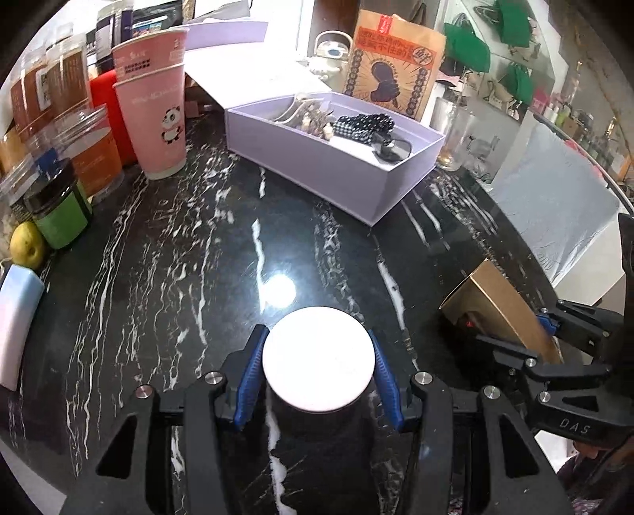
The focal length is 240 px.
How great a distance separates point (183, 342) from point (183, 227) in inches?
4.24

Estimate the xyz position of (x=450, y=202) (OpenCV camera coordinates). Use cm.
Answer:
(17.5, -8.5, 27.3)

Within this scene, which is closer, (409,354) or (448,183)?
(409,354)

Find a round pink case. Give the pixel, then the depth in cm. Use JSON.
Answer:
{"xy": [318, 359], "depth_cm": 9.8}

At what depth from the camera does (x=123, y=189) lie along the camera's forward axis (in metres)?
0.219

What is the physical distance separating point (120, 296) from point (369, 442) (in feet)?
0.652

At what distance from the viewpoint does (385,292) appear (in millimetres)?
175

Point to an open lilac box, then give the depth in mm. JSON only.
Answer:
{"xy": [337, 159], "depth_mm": 197}

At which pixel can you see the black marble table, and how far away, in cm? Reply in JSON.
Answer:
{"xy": [167, 254], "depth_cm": 17.2}

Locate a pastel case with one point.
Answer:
(16, 317)

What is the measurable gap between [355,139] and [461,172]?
0.652ft

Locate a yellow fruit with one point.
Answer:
[26, 246]

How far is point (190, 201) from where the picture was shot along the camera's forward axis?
214 millimetres

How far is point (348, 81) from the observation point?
0.335 m

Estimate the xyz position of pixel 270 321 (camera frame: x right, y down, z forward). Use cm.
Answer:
(-2.9, 3.4, 15.1)

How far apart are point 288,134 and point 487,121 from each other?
238.8cm

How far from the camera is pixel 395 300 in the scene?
172 mm

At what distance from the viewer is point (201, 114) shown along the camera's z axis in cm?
37.8

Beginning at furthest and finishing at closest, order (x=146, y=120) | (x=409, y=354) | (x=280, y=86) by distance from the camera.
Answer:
(x=280, y=86)
(x=146, y=120)
(x=409, y=354)

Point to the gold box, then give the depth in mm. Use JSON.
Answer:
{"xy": [501, 307], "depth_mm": 115}

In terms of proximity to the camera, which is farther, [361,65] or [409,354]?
[361,65]

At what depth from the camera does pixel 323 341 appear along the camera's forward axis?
0.340ft

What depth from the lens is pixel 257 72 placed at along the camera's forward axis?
290 mm
